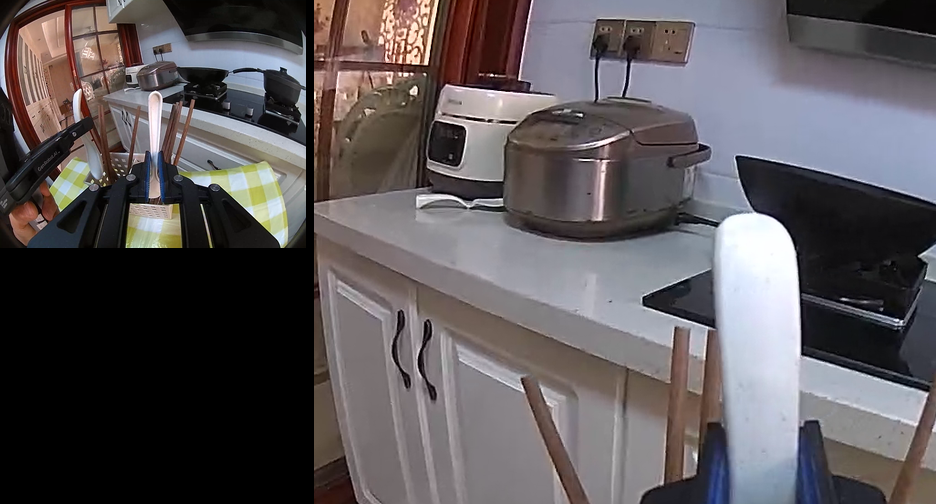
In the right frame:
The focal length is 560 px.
**Distance from camera to the wok at (x=839, y=212) minus distance to the white spoon at (x=755, y=395): what is it (cm)? No need to be exact. Return JSON.**
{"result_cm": 51}

**Please estimate how far the wok at (x=839, y=212) lies from the rice cooker at (x=597, y=179). Measure in cm. No need to be exact. Return JSON.**
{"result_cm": 38}

**Work out how far the white counter at (x=511, y=269) is from the camera's viewpoint. Measure in cm. No need to be exact. Return JSON.**
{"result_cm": 73}

**If I'm looking through this camera, how far away is the rice cooker at (x=597, y=179) (cm)? No need to be exact. Return JSON.**
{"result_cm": 85}

**How far back from the lens is the surface at (x=334, y=483) (cm)? No need to be exact. Return JSON.**
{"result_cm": 125}

**How far back from the surface at (x=767, y=327) is the surface at (x=823, y=411) along the optical axis (cm)? No need to be exact. Return JSON.**
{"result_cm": 34}

